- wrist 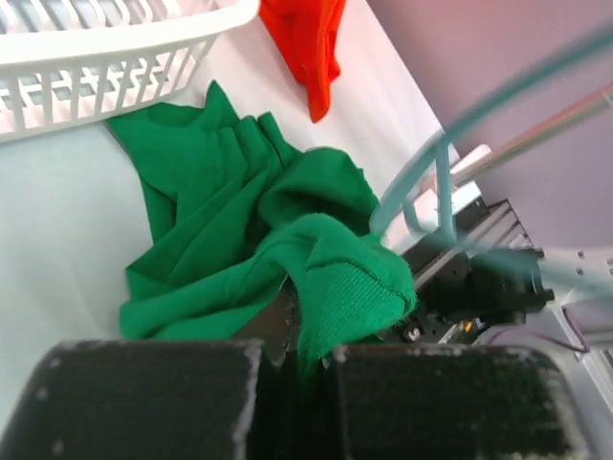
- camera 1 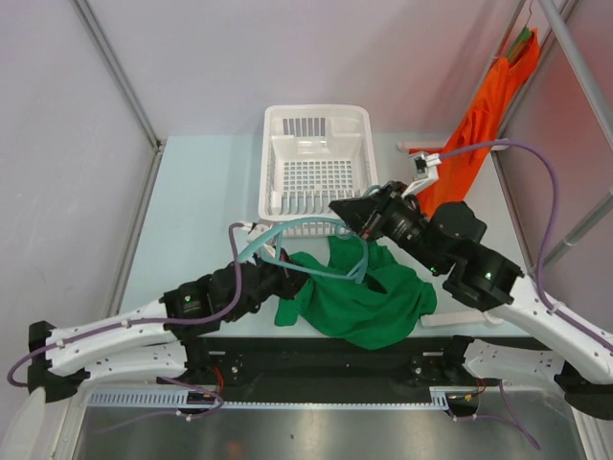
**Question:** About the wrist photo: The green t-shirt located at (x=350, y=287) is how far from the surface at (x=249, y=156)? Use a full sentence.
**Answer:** The direct distance between the surface at (x=249, y=156) and the green t-shirt located at (x=350, y=287) works out to 36.0 cm.

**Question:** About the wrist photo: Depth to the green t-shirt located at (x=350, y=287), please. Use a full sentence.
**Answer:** The camera is separated from the green t-shirt located at (x=350, y=287) by 9.7 cm.

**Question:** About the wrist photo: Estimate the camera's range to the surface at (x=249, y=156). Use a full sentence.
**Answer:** The camera's distance to the surface at (x=249, y=156) comes out to 43.3 cm.

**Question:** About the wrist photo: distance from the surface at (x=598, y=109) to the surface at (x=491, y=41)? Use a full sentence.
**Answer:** A string stretched from the surface at (x=598, y=109) to the surface at (x=491, y=41) would measure 29.7 cm.

